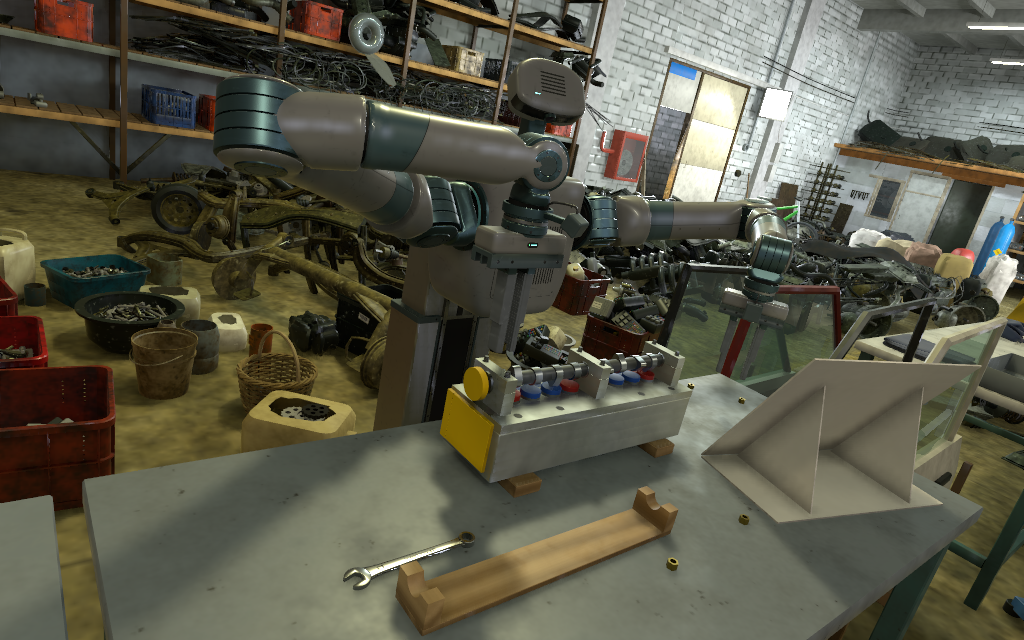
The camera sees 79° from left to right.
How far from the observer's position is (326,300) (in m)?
4.143

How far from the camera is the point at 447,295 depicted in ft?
4.245

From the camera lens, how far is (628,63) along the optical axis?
9.872 meters

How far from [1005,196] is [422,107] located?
12110 millimetres

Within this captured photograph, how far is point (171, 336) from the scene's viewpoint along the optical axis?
8.889ft

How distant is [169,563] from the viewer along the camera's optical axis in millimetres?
658

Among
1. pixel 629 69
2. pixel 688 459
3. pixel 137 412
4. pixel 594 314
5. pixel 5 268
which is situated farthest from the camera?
pixel 629 69

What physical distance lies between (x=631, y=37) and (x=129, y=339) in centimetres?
898.5

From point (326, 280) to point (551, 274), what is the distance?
2.322m

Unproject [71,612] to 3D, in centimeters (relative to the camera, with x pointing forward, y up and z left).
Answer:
(157.4, -74.2, 111.8)

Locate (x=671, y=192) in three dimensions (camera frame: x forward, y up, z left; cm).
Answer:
(1165.6, 239.5, -299.7)

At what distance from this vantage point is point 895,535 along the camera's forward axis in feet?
3.317

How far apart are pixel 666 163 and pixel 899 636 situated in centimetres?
1514.2

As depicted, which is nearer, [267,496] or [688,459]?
[267,496]

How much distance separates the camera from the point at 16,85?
559.8cm

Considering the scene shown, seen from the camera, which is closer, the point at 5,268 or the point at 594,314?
the point at 5,268

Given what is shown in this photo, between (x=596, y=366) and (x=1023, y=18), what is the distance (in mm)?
14745

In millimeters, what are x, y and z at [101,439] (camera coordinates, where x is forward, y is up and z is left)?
(1884, -363, 1246)

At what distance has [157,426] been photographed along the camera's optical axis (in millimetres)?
2407

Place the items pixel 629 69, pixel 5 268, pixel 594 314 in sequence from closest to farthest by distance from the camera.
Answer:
1. pixel 5 268
2. pixel 594 314
3. pixel 629 69

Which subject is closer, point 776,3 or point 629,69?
point 629,69

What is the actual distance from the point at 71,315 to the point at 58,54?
13.058ft

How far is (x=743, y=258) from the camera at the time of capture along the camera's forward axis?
247.48 inches
